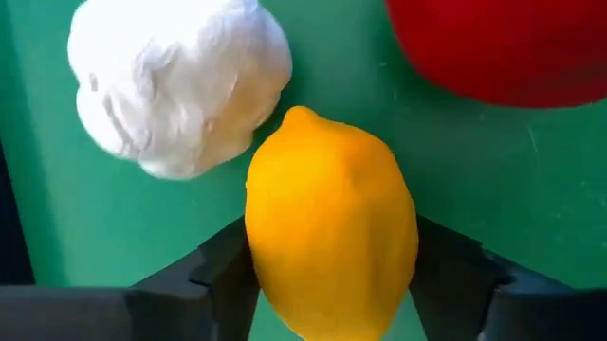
**Question:** What's the depth to the white garlic bulb @ [180, 85]? (in metres)
**Answer:** About 0.074 m

**Question:** Report the depth value at the red fruit @ [502, 47]. (in metres)
**Answer:** About 0.060 m

**Question:** What's the depth of the yellow lemon @ [331, 218] in this frame? (in metres)
**Answer:** About 0.073 m

**Question:** How do the spot at [294, 152] and the spot at [125, 165] compare, which is closer to the camera?
**Answer:** The spot at [294, 152]

**Question:** How far from the camera would you say the spot at [172, 103] is? (in metres)
**Answer:** About 0.077 m

**Question:** Of the spot at [338, 249] and the spot at [44, 242], which has the smaller depth?
**Answer:** The spot at [338, 249]

